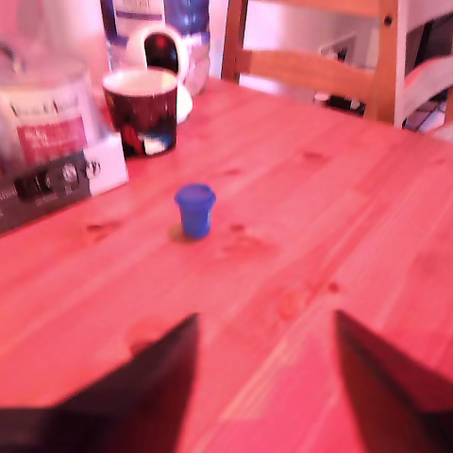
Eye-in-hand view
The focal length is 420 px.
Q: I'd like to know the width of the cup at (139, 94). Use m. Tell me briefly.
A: The span of the cup at (139, 94) from edge to edge is 0.072 m.
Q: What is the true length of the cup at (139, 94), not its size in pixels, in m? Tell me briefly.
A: End to end, the cup at (139, 94) spans about 0.105 m.
